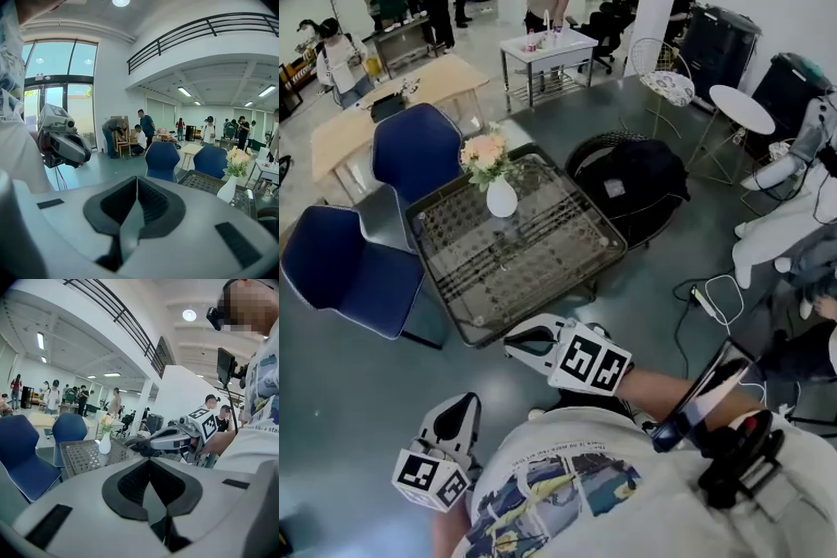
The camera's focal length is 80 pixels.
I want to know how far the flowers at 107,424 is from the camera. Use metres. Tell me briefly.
I'd say 0.64m.

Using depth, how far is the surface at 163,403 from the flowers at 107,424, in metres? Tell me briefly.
~3.29m

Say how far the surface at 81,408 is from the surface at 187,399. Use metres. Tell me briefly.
That's roughly 4.82m.

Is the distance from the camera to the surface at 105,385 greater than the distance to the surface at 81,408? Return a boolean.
true

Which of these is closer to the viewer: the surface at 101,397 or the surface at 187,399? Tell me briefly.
Closer: the surface at 187,399

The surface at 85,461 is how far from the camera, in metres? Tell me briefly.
Somewhere near 0.53m.

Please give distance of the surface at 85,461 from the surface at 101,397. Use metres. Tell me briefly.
Best guess: 5.56m.

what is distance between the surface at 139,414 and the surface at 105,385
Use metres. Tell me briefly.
It's about 3.80m.

